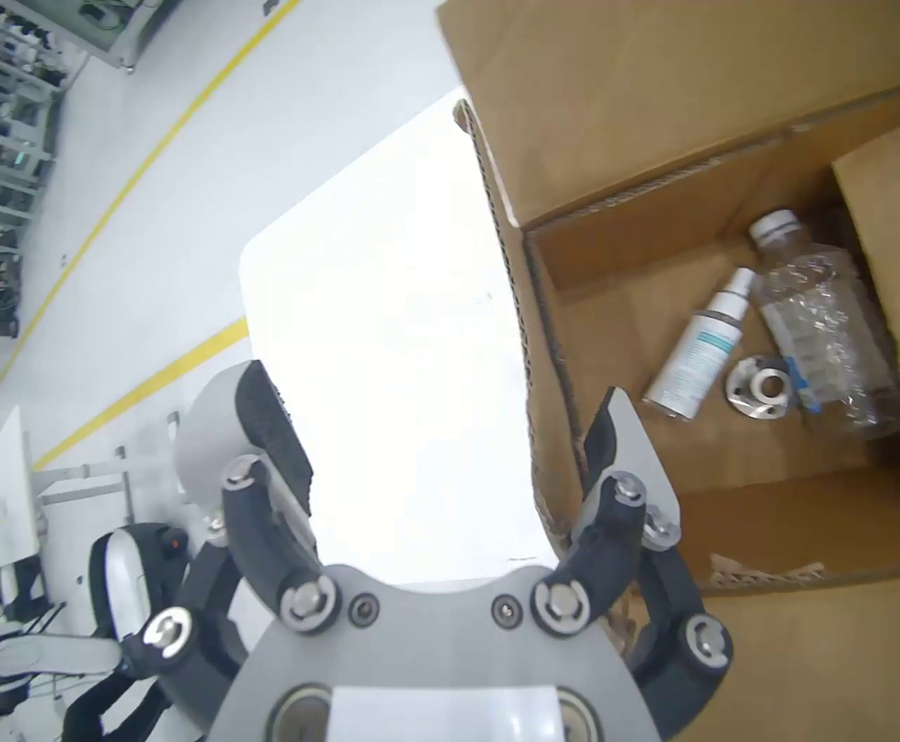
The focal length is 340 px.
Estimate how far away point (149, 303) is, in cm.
187.1
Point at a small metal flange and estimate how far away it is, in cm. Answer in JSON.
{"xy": [761, 387], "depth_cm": 27.7}
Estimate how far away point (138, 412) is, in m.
1.885
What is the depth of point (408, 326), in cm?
43.6
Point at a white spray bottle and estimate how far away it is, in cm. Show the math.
Location: (697, 352)
Edge pixels: (666, 411), (751, 270)
Span in pixels = sqrt((751 - 666)^2 + (411 - 270)^2) = 165 px
Physical span: about 13.7 cm
Distance = focal length * physical span / span in pixels = 340 * 13.7 / 165 = 28.2 cm
